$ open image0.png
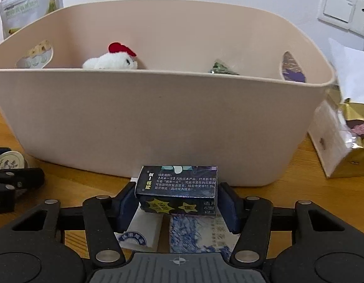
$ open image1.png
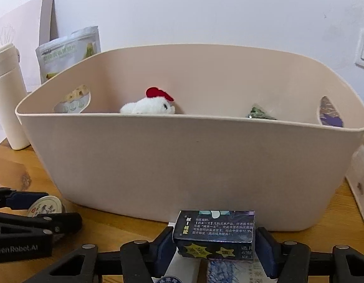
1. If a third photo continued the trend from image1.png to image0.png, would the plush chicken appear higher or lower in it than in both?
higher
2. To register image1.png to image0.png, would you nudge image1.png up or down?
up
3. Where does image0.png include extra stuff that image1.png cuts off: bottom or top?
bottom
